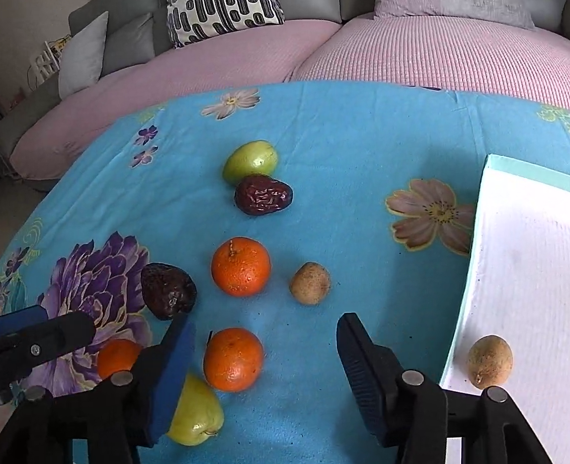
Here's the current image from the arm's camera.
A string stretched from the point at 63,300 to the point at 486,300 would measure 34.3 centimeters.
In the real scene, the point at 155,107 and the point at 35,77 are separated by 221.6 centimeters, point to point.
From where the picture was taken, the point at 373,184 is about 23.3 centimeters away.
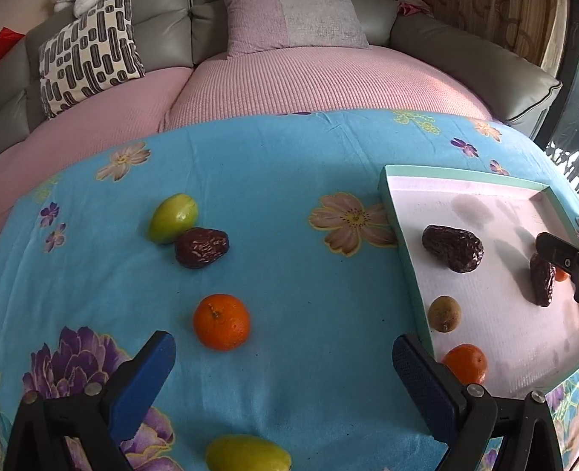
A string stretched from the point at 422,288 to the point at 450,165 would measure 19.4 centimeters.
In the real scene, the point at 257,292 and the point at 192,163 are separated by 18.5 centimeters, point to point.
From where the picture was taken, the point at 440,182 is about 24.1 centimeters away.
